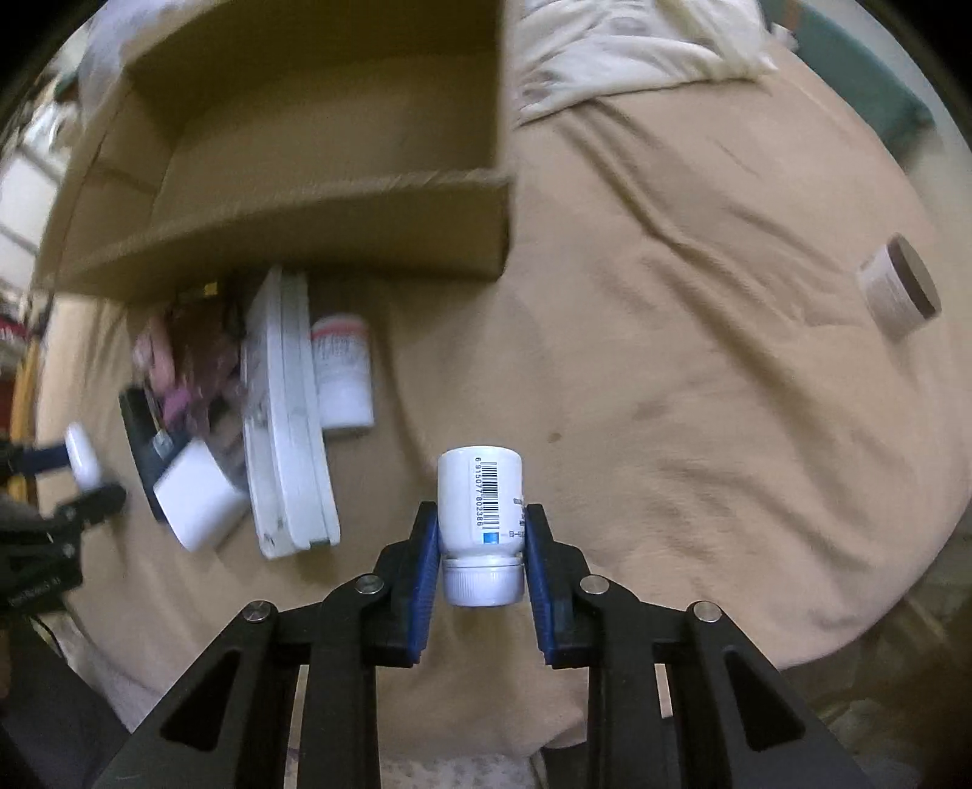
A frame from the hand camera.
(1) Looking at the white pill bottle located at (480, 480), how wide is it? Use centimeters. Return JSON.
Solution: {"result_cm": 2.6}
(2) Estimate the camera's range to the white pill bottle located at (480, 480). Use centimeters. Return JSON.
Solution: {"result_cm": 11.4}
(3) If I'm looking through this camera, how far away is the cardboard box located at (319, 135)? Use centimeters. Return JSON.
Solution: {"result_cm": 16.7}
